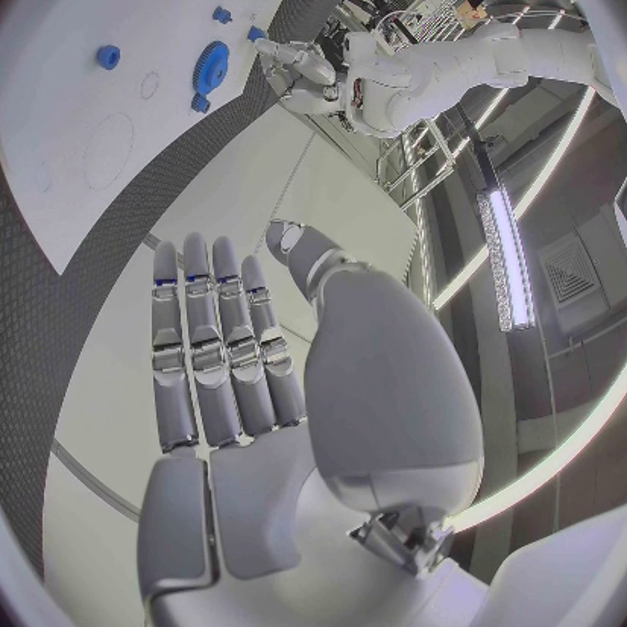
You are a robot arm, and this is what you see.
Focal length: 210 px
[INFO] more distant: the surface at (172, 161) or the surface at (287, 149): surface at (287, 149)
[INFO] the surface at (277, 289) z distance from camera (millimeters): 1023
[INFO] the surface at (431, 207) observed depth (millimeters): 2787
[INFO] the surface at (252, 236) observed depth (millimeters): 965
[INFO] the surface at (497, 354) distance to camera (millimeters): 1505
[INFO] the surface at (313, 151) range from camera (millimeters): 1100
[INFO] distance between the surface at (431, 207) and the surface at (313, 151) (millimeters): 2606
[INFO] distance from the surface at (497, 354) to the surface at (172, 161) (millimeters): 2427
